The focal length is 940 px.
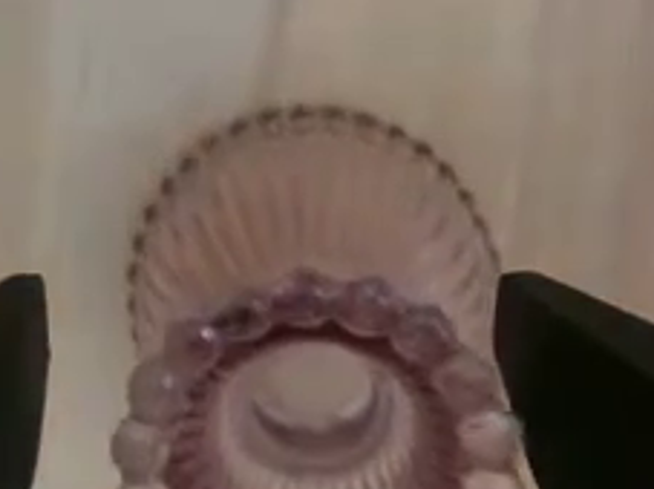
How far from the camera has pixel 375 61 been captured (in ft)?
0.565

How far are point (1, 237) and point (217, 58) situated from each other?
5.4cm

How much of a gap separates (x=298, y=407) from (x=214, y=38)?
0.093 m

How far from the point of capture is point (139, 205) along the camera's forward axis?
175mm

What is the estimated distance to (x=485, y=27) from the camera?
17.2 centimetres

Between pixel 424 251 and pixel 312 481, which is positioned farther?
pixel 424 251

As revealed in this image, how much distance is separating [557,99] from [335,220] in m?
0.046

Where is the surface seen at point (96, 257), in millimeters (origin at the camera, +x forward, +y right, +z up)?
(176, -45, -2)

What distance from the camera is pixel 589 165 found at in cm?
17.6

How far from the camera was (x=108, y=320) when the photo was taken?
17.8cm

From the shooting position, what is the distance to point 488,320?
0.581ft

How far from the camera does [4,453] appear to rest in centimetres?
8.6

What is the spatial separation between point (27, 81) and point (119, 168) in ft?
0.080

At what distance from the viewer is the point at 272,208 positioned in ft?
0.564

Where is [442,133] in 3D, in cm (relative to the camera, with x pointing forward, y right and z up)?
(17.4, 2.0, 2.1)

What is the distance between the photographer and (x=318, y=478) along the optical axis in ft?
0.321

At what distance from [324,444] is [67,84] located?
0.101 meters

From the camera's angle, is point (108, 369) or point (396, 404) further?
point (108, 369)

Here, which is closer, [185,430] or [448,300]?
[185,430]

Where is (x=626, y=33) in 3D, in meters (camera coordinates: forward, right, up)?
(0.173, 0.053, 0.038)

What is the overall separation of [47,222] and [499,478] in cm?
11.2
